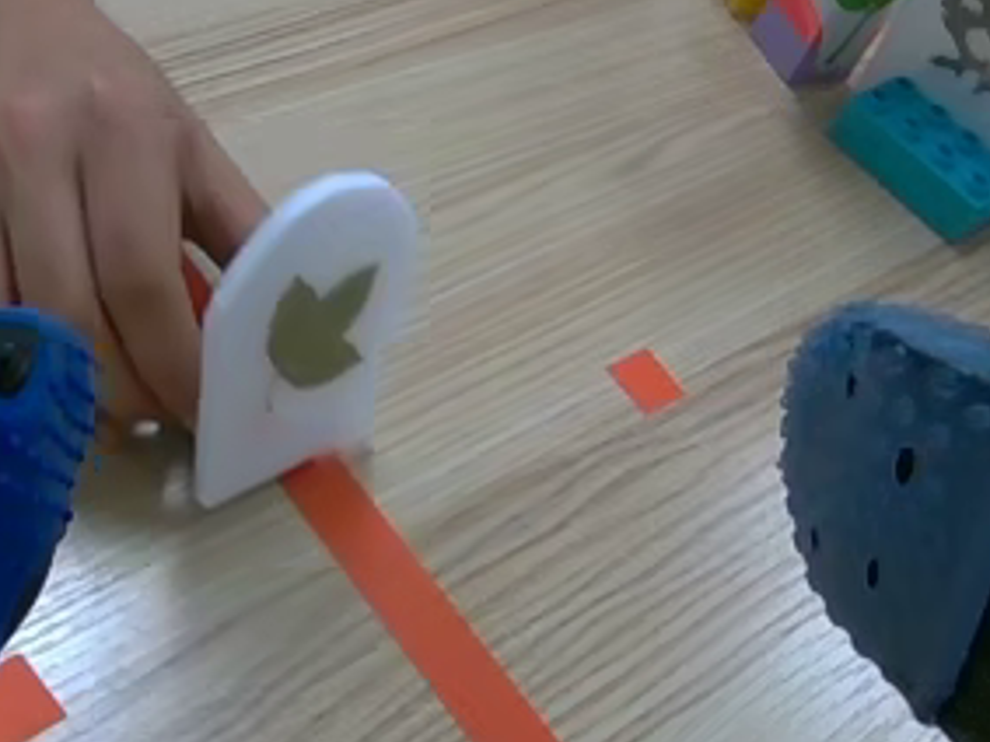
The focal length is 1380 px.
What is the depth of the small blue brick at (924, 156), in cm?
52.9
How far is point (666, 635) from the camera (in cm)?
37.2
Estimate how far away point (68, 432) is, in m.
0.126
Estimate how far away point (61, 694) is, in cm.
32.2
